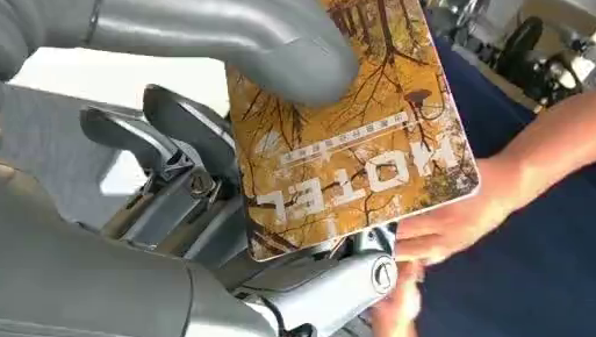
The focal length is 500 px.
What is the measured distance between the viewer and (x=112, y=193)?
5.843 ft

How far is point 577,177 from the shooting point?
1.692ft

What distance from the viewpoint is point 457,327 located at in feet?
1.77

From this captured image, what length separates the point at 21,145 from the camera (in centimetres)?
145.4

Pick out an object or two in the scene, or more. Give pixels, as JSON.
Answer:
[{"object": "card", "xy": [356, 100]}]

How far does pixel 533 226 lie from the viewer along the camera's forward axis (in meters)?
0.51

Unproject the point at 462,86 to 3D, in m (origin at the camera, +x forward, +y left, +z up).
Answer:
(0.589, -0.199, 0.099)

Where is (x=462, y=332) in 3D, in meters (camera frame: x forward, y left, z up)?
(0.535, -0.180, -0.180)

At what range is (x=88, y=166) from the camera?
5.427 ft

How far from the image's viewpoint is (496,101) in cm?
57.2

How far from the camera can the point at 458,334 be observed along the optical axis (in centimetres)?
53.9
